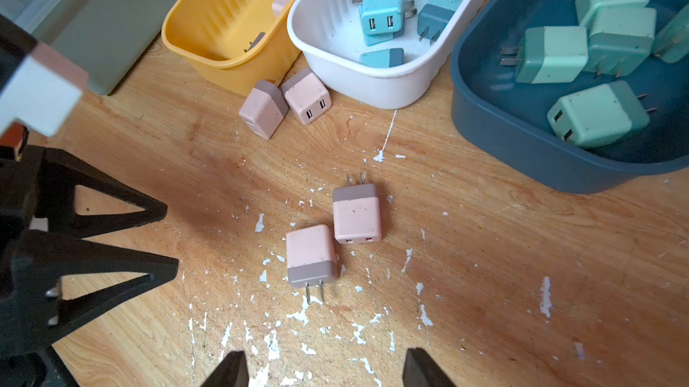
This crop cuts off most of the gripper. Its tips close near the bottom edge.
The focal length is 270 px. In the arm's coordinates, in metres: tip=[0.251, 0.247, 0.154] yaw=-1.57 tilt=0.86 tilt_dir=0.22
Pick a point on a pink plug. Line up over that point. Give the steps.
Pink plug: at (355, 200)
Spot straight below the gripper: (367, 341)
Error right in the picture ≈ -0.003 m
Error up in the picture ≈ 0.109 m
Picture right, in the arm's axes = (cos(yaw), sin(yaw)) = (cos(-1.57), sin(-1.57)) = (0.001, -1.000)
Picture up, in the arm's axes = (-sin(yaw), cos(yaw)) = (1.000, 0.001)
Move = error right × picture right + error up × picture up = -0.003 × (0.001, -1.000) + 0.109 × (1.000, 0.001) = (0.109, 0.003) m
Target = tip + move = (0.251, 0.247) + (0.109, 0.003) = (0.360, 0.250) m
Distance to move = √(0.109² + 0.003²) = 0.109 m
Lined up before the move (within 0.02 m)? 0.109 ≥ 0.02, so no
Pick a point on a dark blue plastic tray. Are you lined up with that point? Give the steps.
Dark blue plastic tray: at (536, 153)
Spot straight below the gripper: (367, 341)
Error right in the picture ≈ 0.131 m
Error up in the picture ≈ 0.121 m
Picture right, in the arm's axes = (cos(yaw), sin(yaw)) = (cos(-1.57), sin(-1.57)) = (0.001, -1.000)
Picture up, in the arm's axes = (-sin(yaw), cos(yaw)) = (1.000, 0.001)
Move = error right × picture right + error up × picture up = 0.131 × (0.001, -1.000) + 0.121 × (1.000, 0.001) = (0.121, -0.131) m
Target = tip + move = (0.251, 0.247) + (0.121, -0.131) = (0.372, 0.116) m
Distance to move = √(0.121² + (-0.131)²) = 0.178 m
Lined up (within 0.02 m)? 0.178 ≥ 0.02, so no
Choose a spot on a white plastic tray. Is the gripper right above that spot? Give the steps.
White plastic tray: at (323, 17)
Spot straight below the gripper: (367, 341)
Error right in the picture ≈ -0.032 m
Error up in the picture ≈ 0.326 m
Picture right, in the arm's axes = (cos(yaw), sin(yaw)) = (cos(-1.57), sin(-1.57)) = (0.001, -1.000)
Picture up, in the arm's axes = (-sin(yaw), cos(yaw)) = (1.000, 0.001)
Move = error right × picture right + error up × picture up = -0.032 × (0.001, -1.000) + 0.326 × (1.000, 0.001) = (0.326, 0.032) m
Target = tip + move = (0.251, 0.247) + (0.326, 0.032) = (0.577, 0.279) m
Distance to move = √(0.326² + 0.032²) = 0.328 m
Lined up (within 0.02 m)? 0.328 ≥ 0.02, so no
